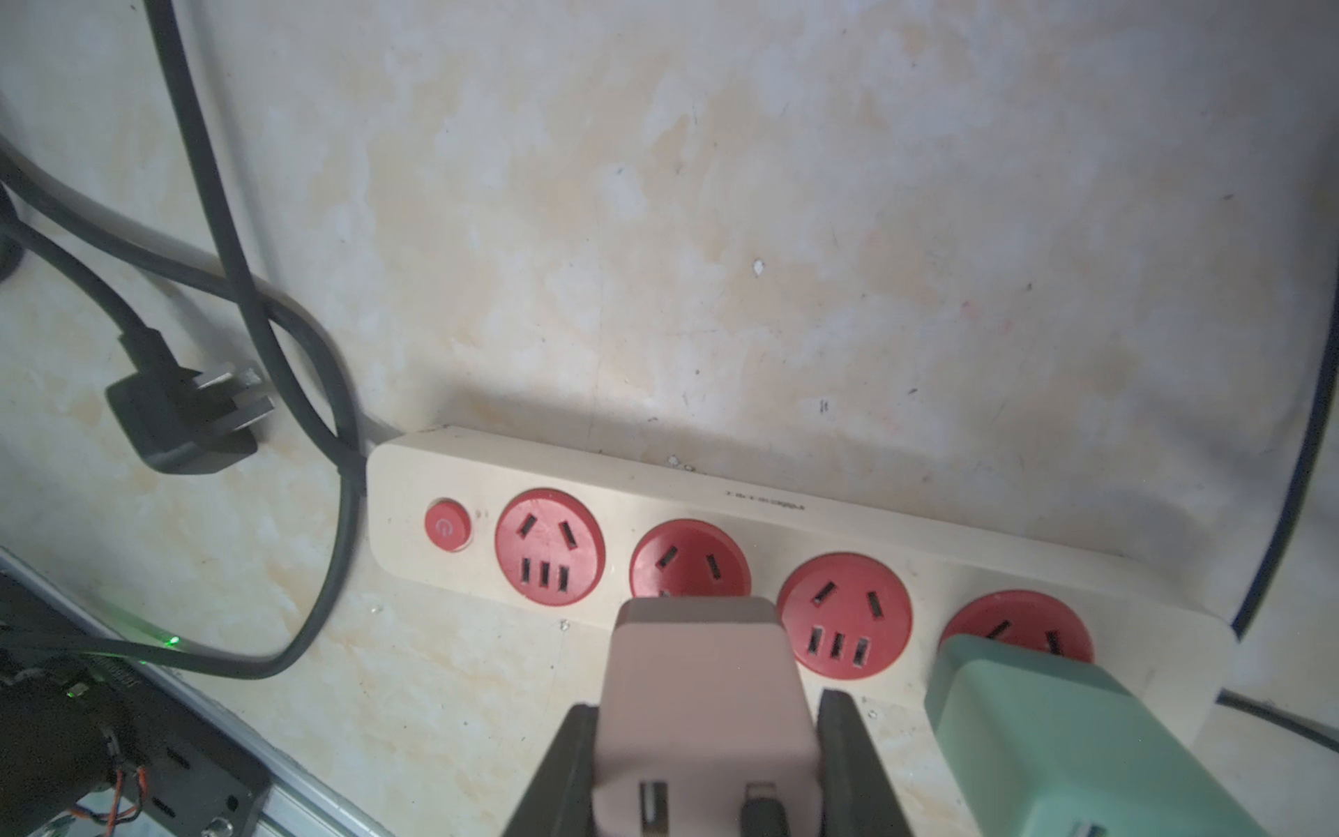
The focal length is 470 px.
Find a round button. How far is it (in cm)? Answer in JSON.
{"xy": [448, 524], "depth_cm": 15.2}
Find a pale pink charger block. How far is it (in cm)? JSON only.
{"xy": [699, 674], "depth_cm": 8.8}
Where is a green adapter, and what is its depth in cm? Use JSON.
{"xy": [1051, 730], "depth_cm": 9.9}
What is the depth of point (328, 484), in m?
0.196
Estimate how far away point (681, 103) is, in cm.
13.8
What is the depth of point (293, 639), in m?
0.222
